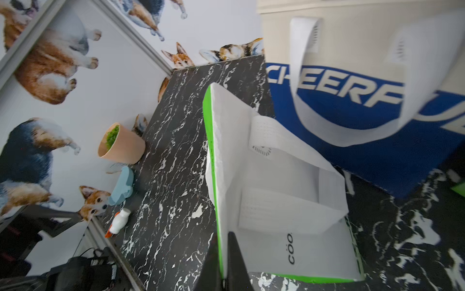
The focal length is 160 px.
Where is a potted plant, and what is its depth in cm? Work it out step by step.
Position in the image: (121, 148)
Opposite edges: (103, 136), (139, 158)
Span in pixels = sqrt((139 - 103)^2 + (158 - 136)^2) = 42 px
Physical span: about 16.8 cm
Depth = focal length * physical span / span in pixels = 160 * 16.8 / 42 = 64.0 cm
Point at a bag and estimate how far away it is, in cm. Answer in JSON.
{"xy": [383, 127], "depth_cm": 16.3}
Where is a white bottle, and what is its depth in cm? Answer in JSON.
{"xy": [120, 219], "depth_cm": 53.7}
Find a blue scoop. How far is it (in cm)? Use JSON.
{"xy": [121, 192], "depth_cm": 59.7}
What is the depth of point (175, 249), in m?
0.414
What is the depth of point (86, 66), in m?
0.611
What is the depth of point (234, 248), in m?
0.078
